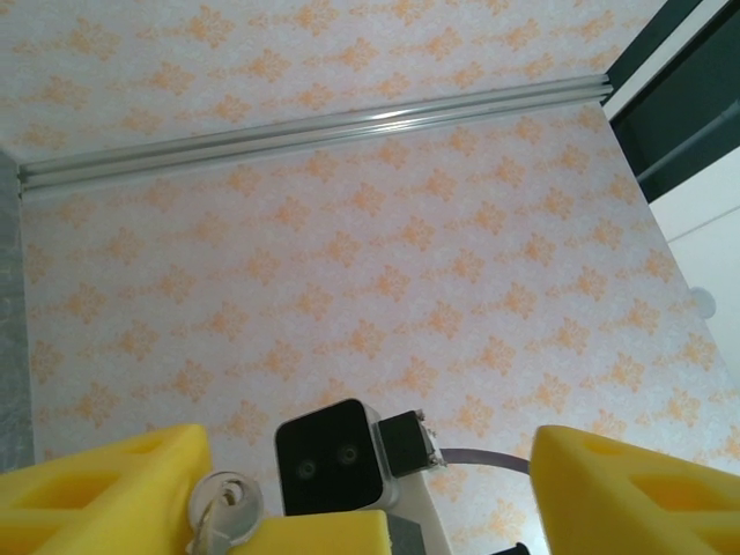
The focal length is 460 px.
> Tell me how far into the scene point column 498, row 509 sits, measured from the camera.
Point column 498, row 509 is at a depth of 61.3 cm.
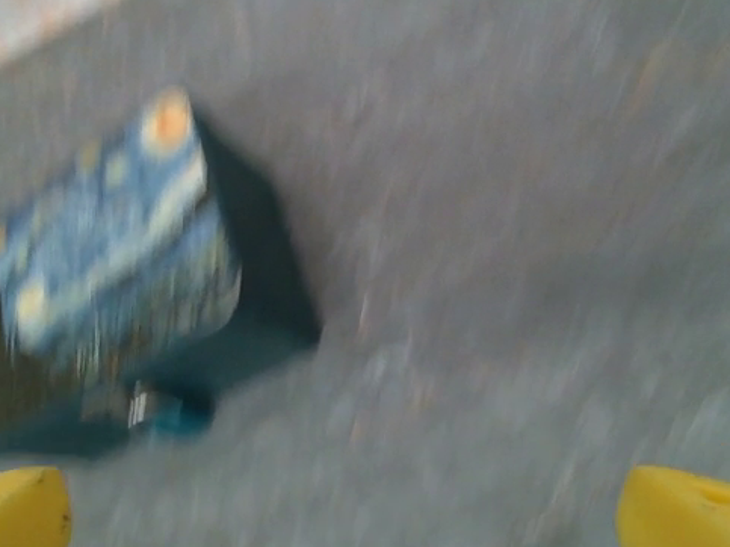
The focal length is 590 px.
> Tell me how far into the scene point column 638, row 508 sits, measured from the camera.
Point column 638, row 508 is at a depth of 9.0 cm.
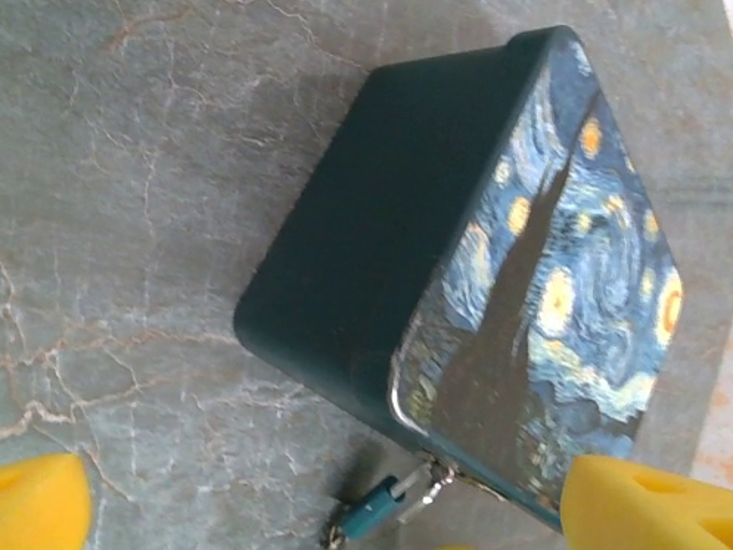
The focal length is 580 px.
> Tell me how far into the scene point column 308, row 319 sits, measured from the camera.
Point column 308, row 319 is at a depth of 16.7 cm.
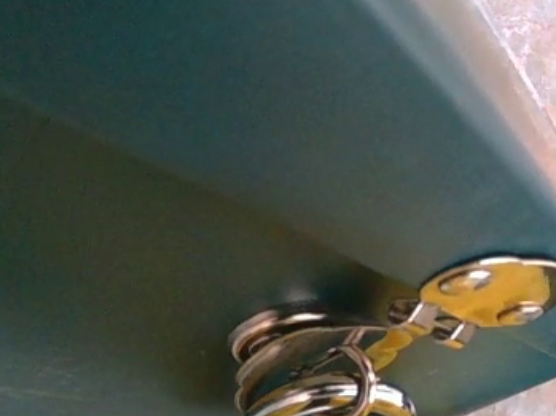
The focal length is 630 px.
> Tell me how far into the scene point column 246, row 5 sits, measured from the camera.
Point column 246, row 5 is at a depth of 3.6 cm.
